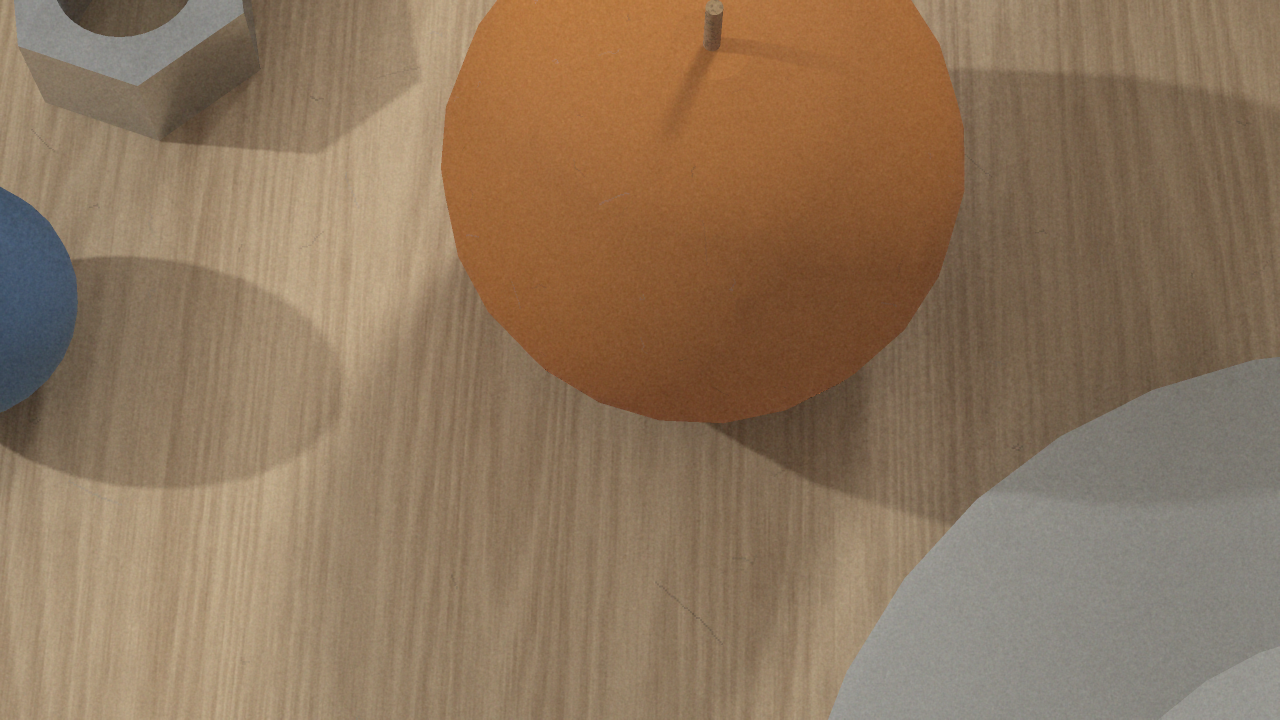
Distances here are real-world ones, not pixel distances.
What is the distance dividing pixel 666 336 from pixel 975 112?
0.103 meters

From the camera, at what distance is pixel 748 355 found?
34.2cm

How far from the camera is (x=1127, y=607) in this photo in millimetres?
370

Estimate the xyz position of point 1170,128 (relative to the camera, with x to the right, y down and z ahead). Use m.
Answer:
(0.094, -0.041, 0.414)

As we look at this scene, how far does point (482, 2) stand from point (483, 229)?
3.46 inches

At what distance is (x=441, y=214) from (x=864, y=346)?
0.298 ft

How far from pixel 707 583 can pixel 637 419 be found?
0.101 ft

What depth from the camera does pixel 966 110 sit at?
0.415 metres

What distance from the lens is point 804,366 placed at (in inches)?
13.67

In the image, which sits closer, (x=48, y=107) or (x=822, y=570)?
(x=822, y=570)

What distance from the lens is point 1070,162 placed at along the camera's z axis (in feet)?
1.349

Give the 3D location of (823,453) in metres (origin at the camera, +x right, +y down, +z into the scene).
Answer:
(0.031, 0.016, 0.390)

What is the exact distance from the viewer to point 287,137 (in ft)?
1.350

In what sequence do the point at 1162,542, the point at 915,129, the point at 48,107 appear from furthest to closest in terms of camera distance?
the point at 48,107
the point at 1162,542
the point at 915,129

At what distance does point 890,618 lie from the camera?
1.188 ft

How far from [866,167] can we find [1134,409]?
72 mm

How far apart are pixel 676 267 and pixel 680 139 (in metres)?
0.018

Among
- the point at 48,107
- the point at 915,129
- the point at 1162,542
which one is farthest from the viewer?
the point at 48,107

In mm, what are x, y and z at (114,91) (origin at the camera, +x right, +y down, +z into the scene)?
(-90, -46, 398)

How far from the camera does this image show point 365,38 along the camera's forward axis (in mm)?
419

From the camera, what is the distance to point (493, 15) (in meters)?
0.355

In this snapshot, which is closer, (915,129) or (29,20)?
(915,129)
